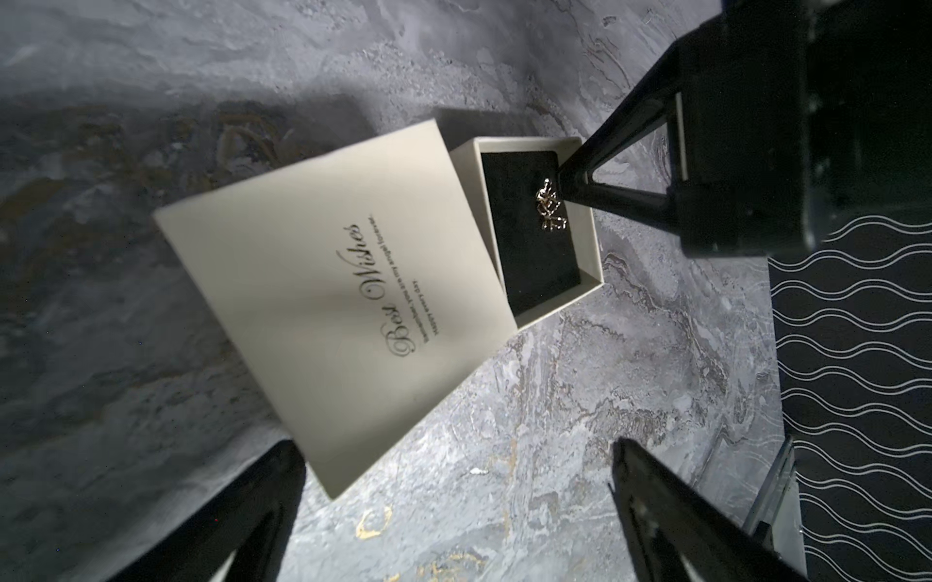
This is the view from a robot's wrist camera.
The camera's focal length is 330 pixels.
### Seen from the wrist camera, if a straight sideways move brings the gripper against the gold earrings at pixel (549, 211), which side of the gold earrings at pixel (549, 211), left or right, gets touched?
Left

### A shout from the camera bounces off each object. Which of the gold earrings at pixel (549, 211) or the cream sleeve at pixel (328, 302) sends its echo back slower?
The gold earrings

### Pushing the gold earrings at pixel (549, 211) over toward the cream sleeve at pixel (328, 302): right or left, camera view?
Left

